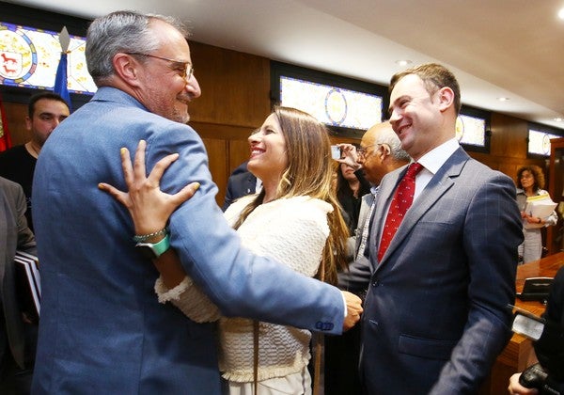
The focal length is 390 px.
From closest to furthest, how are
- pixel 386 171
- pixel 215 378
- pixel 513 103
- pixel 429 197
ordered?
1. pixel 215 378
2. pixel 429 197
3. pixel 386 171
4. pixel 513 103

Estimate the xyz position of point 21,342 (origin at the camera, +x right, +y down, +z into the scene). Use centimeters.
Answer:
(-118, 66, 179)

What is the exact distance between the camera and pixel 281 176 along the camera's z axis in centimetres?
144

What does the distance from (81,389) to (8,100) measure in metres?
3.45

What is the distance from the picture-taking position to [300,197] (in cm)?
130

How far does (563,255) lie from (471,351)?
3820 mm

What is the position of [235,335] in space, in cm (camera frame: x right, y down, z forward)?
(-12, 37, 105)

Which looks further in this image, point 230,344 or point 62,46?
point 62,46

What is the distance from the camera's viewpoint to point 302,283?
0.86 metres

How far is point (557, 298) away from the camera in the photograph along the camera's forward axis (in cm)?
98

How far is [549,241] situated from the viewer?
7.20m

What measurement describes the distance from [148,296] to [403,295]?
28.6 inches

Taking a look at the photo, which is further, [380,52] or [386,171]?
[380,52]

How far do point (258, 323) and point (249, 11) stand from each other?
3.16 meters

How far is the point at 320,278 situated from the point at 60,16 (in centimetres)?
364

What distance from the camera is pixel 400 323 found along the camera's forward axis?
1164mm

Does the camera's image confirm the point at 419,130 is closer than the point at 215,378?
No

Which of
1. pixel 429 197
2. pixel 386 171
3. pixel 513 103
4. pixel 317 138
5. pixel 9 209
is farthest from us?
pixel 513 103

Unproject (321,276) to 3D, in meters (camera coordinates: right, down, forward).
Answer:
(0.12, 0.24, 1.23)

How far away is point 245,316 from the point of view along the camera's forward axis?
812mm

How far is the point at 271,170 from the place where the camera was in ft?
4.73

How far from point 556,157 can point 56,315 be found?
837 centimetres

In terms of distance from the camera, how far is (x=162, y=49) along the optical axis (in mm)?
947
